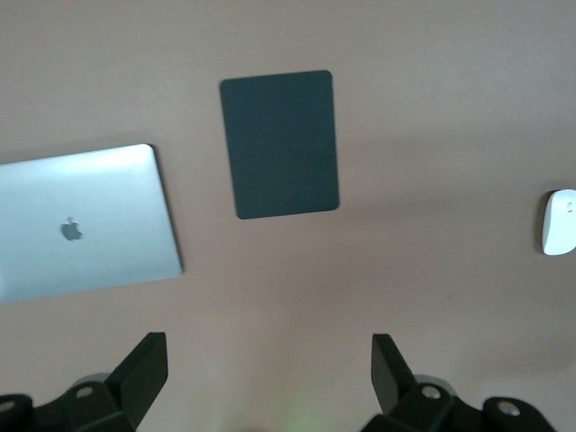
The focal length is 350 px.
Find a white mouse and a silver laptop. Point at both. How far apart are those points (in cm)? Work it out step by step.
White mouse: at (559, 236), depth ≈ 56.8 cm
Silver laptop: at (85, 220), depth ≈ 52.9 cm
Gap across the image ≈ 75.6 cm
Depth gap = 56.8 - 52.9 = 3.9 cm
Total distance = √(gap across the image² + depth gap²) = √(75.6² + 3.9²) = 75.7 cm
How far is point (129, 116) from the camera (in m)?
0.503
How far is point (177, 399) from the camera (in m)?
0.635
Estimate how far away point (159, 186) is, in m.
0.523
